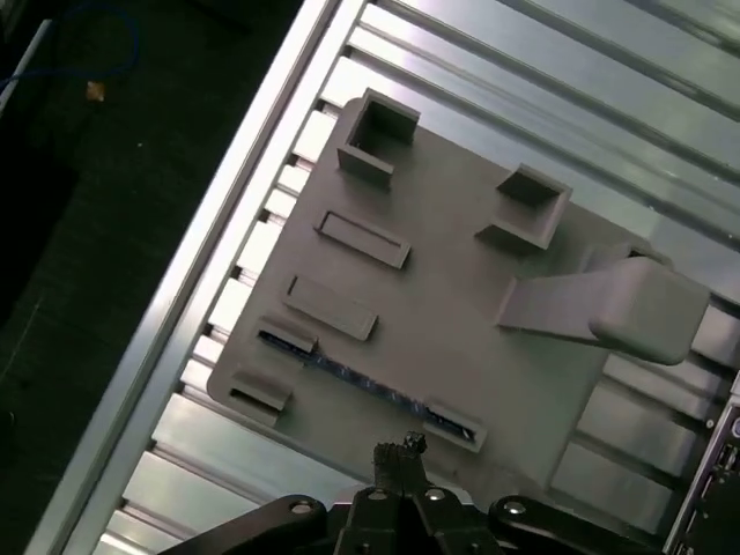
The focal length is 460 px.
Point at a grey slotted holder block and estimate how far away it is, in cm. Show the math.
Location: (405, 291)
Endpoints: (278, 241), (589, 395)
Apparent size = sqrt((589 - 278)**2 + (395 - 241)**2) = 347 px
Physical size ~ 21.6 cm
Depth = focal length * physical size / apparent size = 460 * 21.6 / 347 = 28.6 cm
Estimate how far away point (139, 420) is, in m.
0.282
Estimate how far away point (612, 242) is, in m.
0.287
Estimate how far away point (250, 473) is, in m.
0.282
